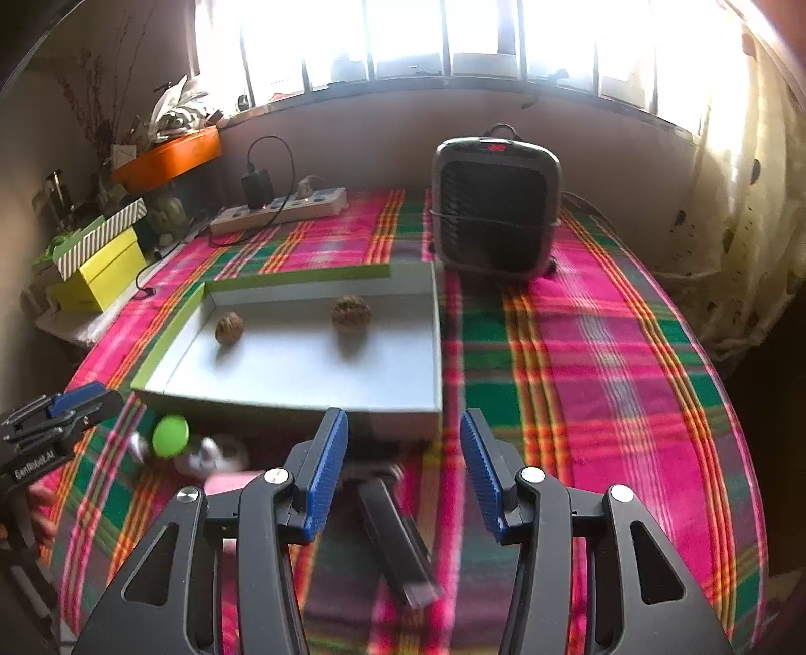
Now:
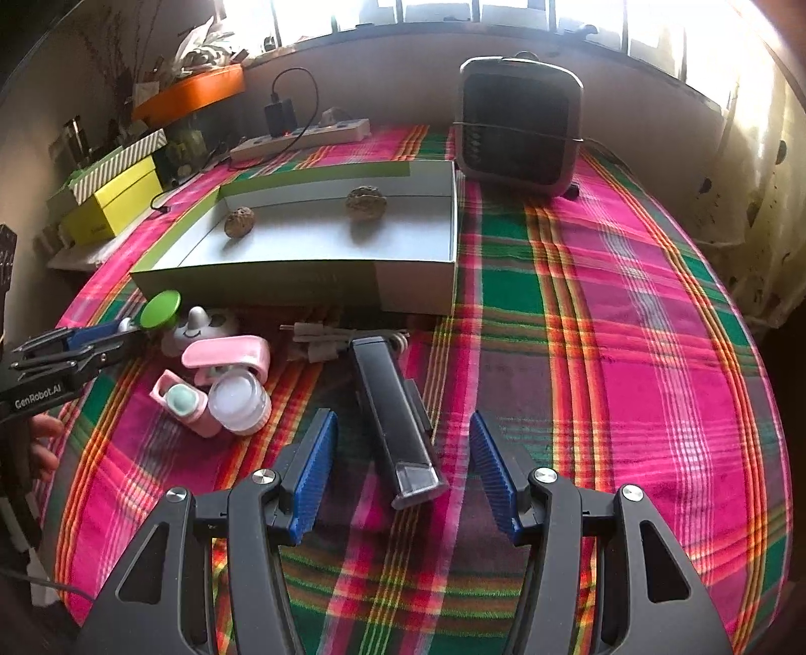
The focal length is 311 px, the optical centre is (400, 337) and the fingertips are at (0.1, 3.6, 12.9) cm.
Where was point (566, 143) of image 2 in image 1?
[543, 231]
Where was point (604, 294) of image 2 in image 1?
[579, 392]
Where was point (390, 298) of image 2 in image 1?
[383, 433]
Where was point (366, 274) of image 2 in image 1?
[360, 417]
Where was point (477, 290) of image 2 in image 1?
[461, 410]
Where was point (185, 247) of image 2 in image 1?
[177, 351]
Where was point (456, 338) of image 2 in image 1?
[444, 461]
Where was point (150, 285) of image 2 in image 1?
[152, 401]
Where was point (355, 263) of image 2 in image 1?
[351, 413]
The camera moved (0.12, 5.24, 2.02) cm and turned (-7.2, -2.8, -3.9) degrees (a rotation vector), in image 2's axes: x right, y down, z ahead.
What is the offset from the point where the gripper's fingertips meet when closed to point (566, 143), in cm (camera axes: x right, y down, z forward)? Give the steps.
Match in image 1: (543, 231)
Lens distortion: too large to triangulate
Depth by eye ≈ 19.6 cm
Right of the camera ≈ 14.0 cm
Down from the camera ≈ -16.4 cm
Offset = (right, down, depth) − fingertips = (14.0, -16.4, 19.6) − (0.1, 3.6, 12.9) = (13.9, -20.0, 6.7) cm
Between the fingers? no
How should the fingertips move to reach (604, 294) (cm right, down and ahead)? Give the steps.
Match in image 1: (579, 392)
Lens distortion: too large to triangulate
Depth by eye ≈ 16.9 cm
Right of the camera ≈ 13.2 cm
Down from the camera ≈ -2.8 cm
Offset = (right, down, depth) − fingertips = (13.2, -2.8, 16.9) − (0.1, 3.6, 12.9) = (13.1, -6.4, 4.0) cm
Between the fingers? no
